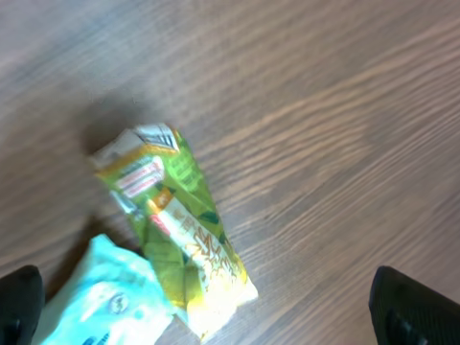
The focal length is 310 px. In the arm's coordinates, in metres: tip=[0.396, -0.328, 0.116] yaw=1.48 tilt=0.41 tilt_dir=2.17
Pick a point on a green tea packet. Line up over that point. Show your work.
Green tea packet: pixel (149, 172)
Where the gripper would land: (156, 211)
Gap right in the image ≈ -0.002 m
Gap up in the image ≈ 0.020 m
Image right, in the arm's axes = (cos(yaw), sin(yaw)) = (cos(1.48), sin(1.48)) = (0.091, 0.996)
Image up, in the arm's axes = (-sin(yaw), cos(yaw)) = (-0.996, 0.091)
Move = gap right × image right + gap up × image up = -0.002 × (0.091, 0.996) + 0.020 × (-0.996, 0.091) = (-0.020, 0.000) m
New position = tip + move = (0.396, -0.328) + (-0.020, 0.000) = (0.376, -0.328) m
Length of the move = √((-0.020)² + 0.000²) = 0.02000 m
Lined up already (within 0.02 m)? 0.02000 ≥ 0.02, so no
